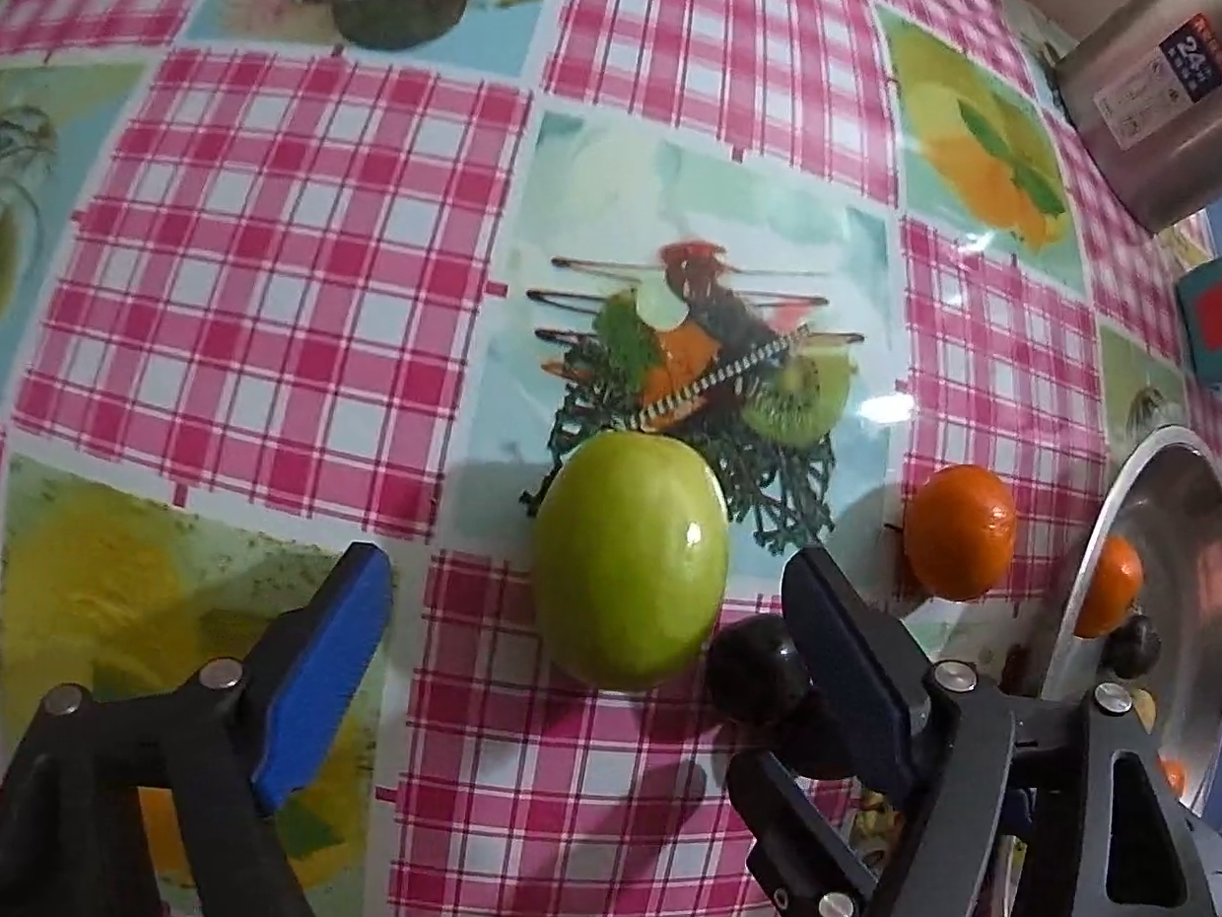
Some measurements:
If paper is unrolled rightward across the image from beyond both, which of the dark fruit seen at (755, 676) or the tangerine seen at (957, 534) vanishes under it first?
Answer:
the dark fruit
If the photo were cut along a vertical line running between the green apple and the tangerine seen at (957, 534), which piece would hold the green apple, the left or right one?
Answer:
left
